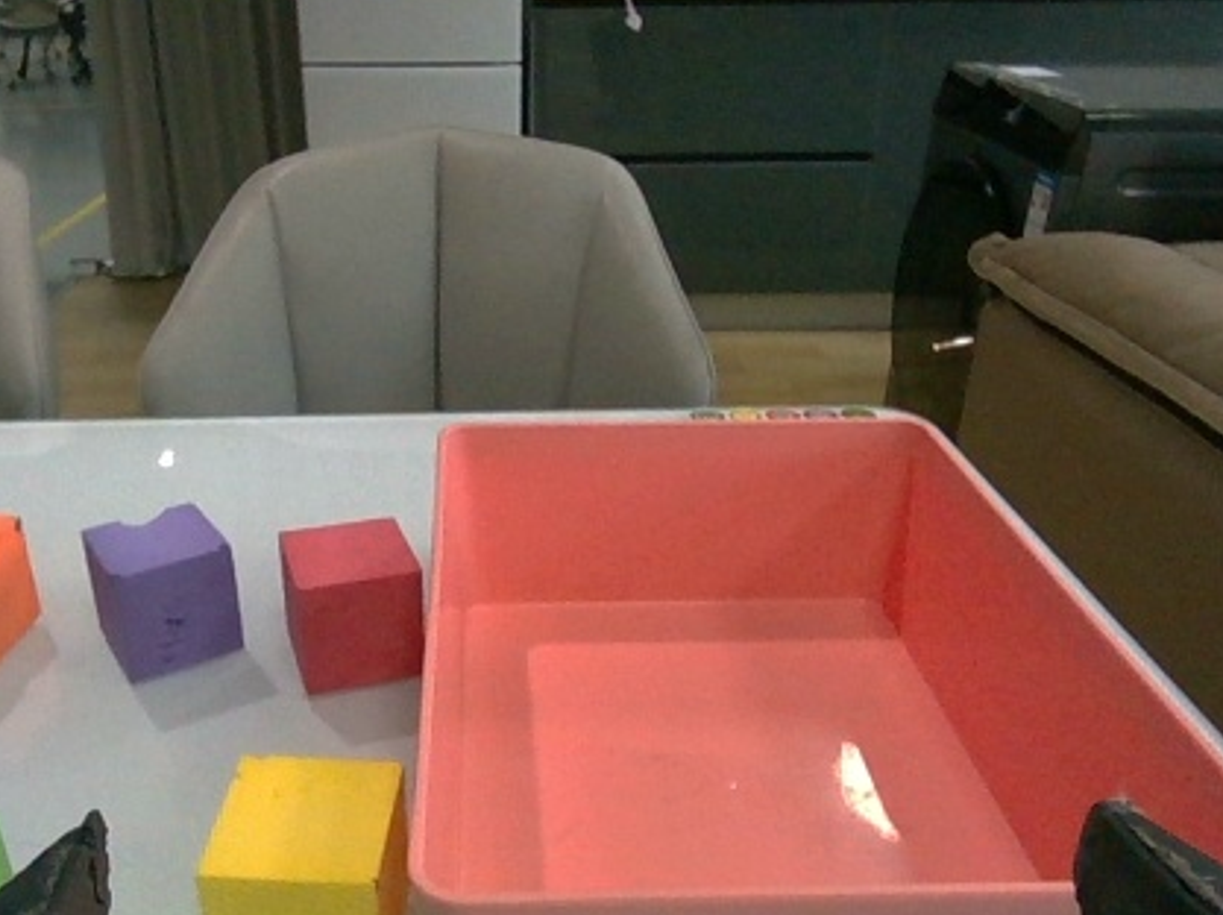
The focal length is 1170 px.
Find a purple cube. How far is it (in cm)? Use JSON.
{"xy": [165, 588], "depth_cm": 56.5}
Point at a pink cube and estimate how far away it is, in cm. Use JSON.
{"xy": [353, 573], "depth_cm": 54.9}
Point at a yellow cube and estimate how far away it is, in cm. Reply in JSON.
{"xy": [303, 881], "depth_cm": 37.6}
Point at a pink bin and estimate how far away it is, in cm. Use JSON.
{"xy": [778, 714], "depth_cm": 54.9}
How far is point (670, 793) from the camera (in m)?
0.504
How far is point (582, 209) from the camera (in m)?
1.026
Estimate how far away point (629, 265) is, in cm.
100.9
